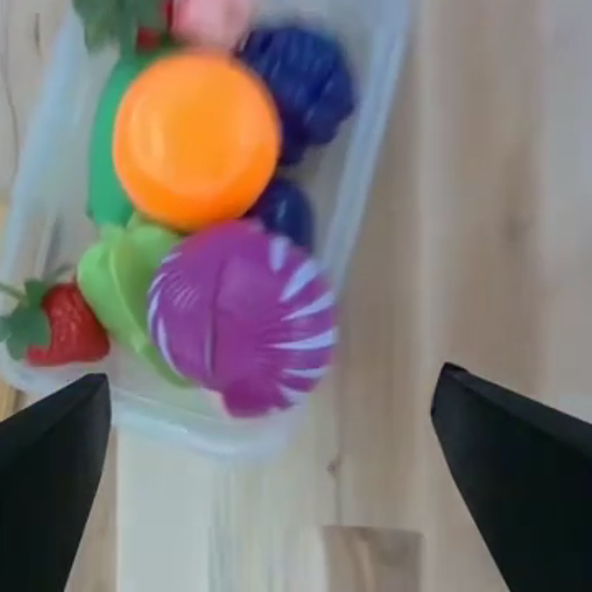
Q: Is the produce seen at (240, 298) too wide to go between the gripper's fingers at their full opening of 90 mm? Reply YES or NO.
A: NO
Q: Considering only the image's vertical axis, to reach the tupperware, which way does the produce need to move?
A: down
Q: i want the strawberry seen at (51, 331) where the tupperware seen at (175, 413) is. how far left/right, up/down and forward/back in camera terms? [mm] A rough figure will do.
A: right by 39, down by 39, forward by 49
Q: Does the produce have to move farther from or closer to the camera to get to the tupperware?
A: farther
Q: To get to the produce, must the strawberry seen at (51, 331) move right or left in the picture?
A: right
